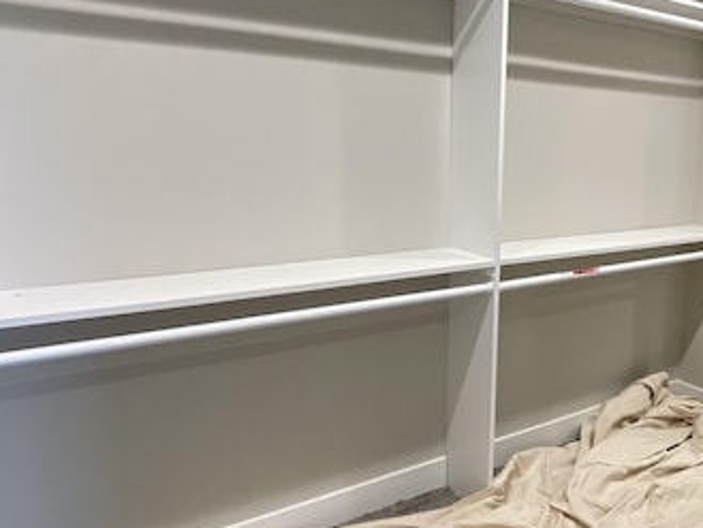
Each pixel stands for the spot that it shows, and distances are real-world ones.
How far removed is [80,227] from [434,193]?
3.62 ft

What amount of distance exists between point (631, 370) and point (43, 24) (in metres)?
2.70

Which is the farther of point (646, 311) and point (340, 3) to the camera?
point (646, 311)

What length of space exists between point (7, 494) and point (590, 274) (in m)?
1.93

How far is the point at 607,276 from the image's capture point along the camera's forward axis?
2498mm

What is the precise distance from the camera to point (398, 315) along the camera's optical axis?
2.08 meters

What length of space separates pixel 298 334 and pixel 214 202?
0.51 metres

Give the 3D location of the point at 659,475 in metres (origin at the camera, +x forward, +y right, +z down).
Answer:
(2.12, 1.22, 0.83)

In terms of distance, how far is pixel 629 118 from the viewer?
239 centimetres

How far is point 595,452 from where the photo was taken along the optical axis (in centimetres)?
226

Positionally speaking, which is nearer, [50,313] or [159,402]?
[50,313]

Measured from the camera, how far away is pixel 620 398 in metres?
2.53

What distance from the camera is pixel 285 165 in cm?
182

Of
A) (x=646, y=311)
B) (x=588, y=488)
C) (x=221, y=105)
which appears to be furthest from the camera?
(x=646, y=311)

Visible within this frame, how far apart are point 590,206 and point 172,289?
1759 millimetres

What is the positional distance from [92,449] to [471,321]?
4.01 feet

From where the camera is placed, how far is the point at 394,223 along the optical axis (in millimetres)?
1999

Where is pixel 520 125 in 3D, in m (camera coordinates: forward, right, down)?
(2.18, 0.69, -0.56)

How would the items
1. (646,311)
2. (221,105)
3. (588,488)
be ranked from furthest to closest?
(646,311)
(588,488)
(221,105)

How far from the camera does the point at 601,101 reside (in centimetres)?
231

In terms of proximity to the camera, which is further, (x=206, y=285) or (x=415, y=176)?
(x=415, y=176)

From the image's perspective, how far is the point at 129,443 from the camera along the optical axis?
179 cm

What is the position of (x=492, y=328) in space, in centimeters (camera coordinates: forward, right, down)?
(192, 50, 22)
